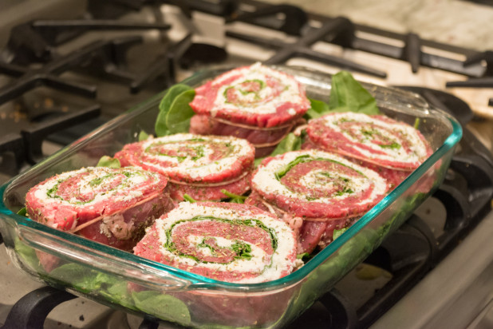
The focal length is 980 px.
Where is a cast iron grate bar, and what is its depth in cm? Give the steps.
Pixel: (307, 43)
Edges: (226, 33), (385, 73)
Size in pixels = √((385 - 226)² + (73 - 33)²) = 164 px
Actual size ≈ 15.5 cm
Distance from the camera = focal length · actual size / size in pixels = 980 · 15.5 / 164 = 92.6 cm
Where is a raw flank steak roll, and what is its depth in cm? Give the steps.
Pixel: (222, 242)
Edges: (145, 235), (295, 250)
Size in pixels = √((295 - 145)² + (250 - 235)²) = 151 px
Actual size ≈ 9.1 cm
Distance from the camera = focal length · actual size / size in pixels = 980 · 9.1 / 151 = 59.1 cm
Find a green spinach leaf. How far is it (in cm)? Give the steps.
Pixel: (162, 307)
Edges: (132, 295), (191, 318)
Size in pixels = √((191 - 132)² + (318 - 295)²) = 63 px
Actual size ≈ 3.6 cm
Distance from the camera = focal length · actual size / size in pixels = 980 · 3.6 / 63 = 56.0 cm
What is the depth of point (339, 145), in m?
0.701
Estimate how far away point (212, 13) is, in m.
1.024
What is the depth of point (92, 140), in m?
0.694
